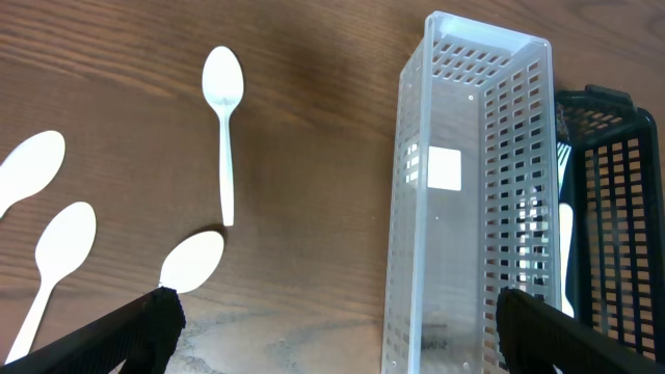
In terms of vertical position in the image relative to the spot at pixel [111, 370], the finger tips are further up.
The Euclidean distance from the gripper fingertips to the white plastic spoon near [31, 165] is 31.8 centimetres.
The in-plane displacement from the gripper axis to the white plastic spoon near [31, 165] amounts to 25.5 centimetres left and 3.5 centimetres down.
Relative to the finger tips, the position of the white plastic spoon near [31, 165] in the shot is higher.
